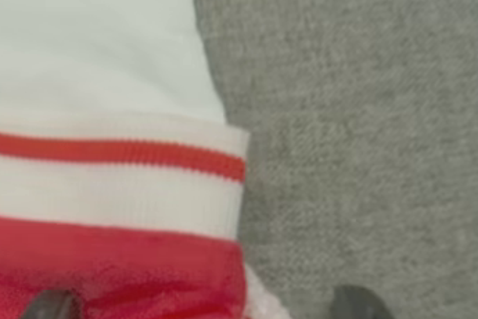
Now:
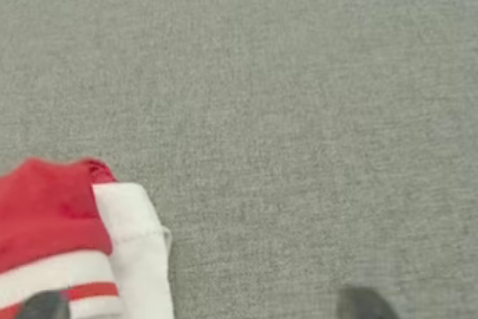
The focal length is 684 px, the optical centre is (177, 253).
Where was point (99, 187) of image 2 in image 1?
moved
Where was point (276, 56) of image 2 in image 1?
out of view
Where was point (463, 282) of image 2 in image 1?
out of view
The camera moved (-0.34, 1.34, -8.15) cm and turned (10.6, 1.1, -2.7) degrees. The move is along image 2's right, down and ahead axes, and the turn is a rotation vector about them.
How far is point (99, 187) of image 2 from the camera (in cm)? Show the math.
Match in image 1: it moved, so can't triangulate
Depth ≈ 20.1 cm
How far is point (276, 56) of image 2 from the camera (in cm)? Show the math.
Match in image 1: out of view, so can't triangulate
Depth ≈ 24.9 cm
